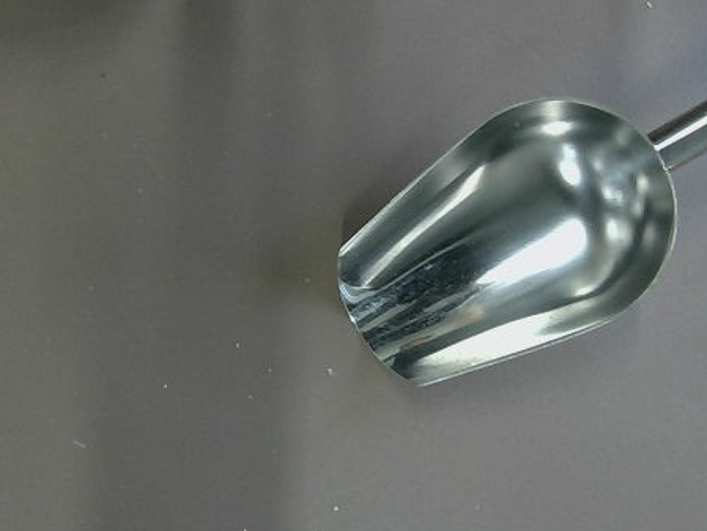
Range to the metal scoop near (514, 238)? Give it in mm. About 310 mm
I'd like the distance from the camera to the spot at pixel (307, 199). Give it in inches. About 13.3 in
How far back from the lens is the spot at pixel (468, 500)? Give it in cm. About 33.4 cm
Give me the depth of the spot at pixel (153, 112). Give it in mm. About 341 mm
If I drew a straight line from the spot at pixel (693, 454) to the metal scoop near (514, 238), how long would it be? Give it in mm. About 135 mm
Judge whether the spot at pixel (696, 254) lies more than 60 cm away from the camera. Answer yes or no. No
